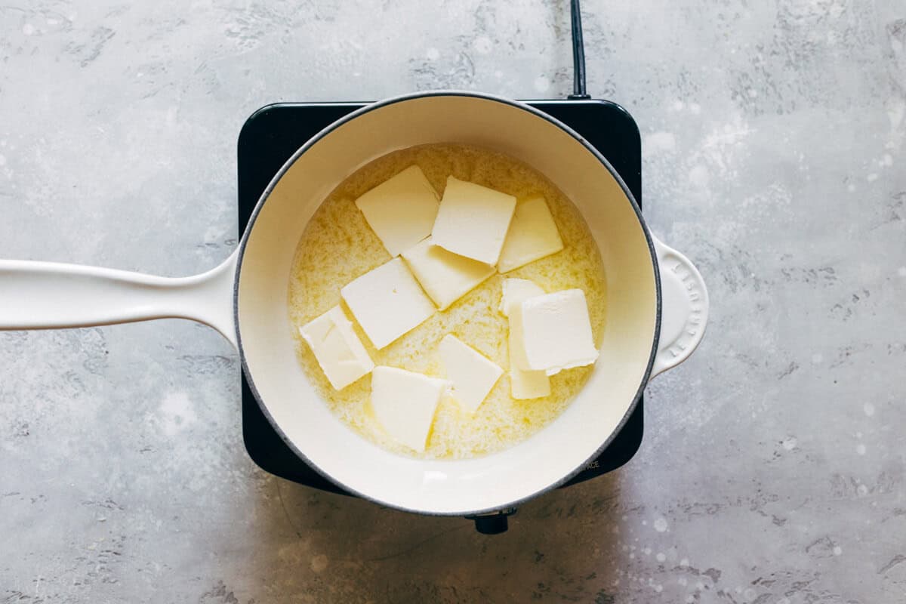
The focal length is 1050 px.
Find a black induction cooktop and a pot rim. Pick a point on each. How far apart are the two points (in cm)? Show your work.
Black induction cooktop: pixel (305, 124), depth ≈ 51.6 cm
Pot rim: pixel (385, 104), depth ≈ 46.9 cm
Offset in the image plane ≈ 4.2 cm
Depth offset = 51.6 − 46.9 = 4.7 cm
Total distance = √(offset in the image plane² + depth offset²) = √(4.2² + 4.7²) = 6.3 cm
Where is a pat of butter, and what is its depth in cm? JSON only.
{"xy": [516, 374], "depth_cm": 53.2}
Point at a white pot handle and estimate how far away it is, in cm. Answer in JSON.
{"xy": [679, 308], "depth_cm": 48.7}
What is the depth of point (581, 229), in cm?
54.4
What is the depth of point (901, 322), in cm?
59.5
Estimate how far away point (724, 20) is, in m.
0.583
